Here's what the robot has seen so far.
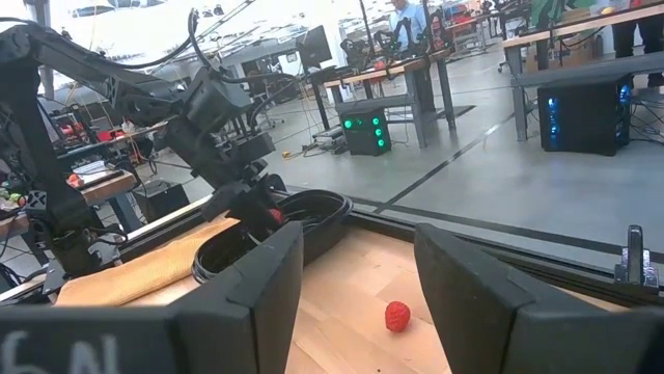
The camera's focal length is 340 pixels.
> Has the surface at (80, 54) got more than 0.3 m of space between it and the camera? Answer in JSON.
{"estimate": true}
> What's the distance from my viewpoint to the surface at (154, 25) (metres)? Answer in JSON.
{"estimate_m": 4.28}
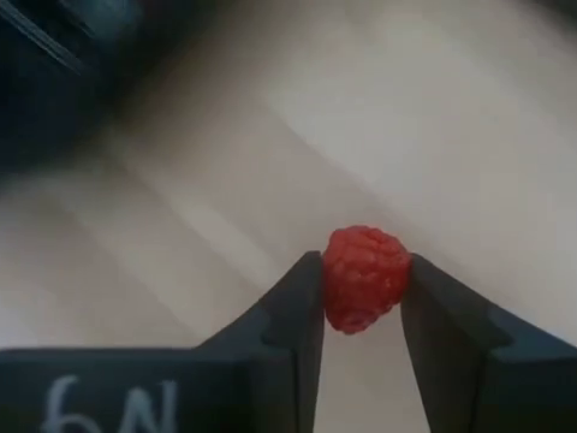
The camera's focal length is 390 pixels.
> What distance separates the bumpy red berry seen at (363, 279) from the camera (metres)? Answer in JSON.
{"estimate_m": 0.09}
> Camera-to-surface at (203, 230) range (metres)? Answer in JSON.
{"estimate_m": 0.16}
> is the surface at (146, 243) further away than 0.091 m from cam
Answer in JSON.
{"estimate": true}
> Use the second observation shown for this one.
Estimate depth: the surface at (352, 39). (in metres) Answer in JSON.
{"estimate_m": 0.16}
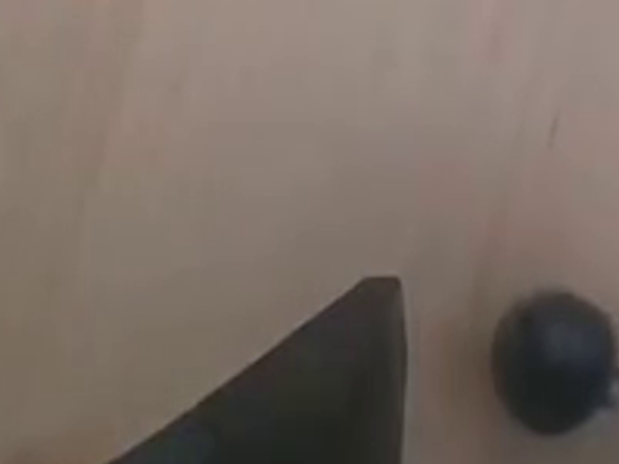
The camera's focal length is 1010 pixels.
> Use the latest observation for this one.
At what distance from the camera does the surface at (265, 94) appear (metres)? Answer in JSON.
{"estimate_m": 0.12}
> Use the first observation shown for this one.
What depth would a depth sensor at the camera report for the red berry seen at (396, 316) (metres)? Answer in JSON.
{"estimate_m": 0.31}
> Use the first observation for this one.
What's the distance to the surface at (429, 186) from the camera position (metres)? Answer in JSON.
{"estimate_m": 2.53}
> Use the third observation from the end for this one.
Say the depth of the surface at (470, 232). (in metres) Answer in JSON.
{"estimate_m": 1.84}
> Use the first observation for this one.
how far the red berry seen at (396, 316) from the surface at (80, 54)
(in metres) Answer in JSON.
{"estimate_m": 0.56}
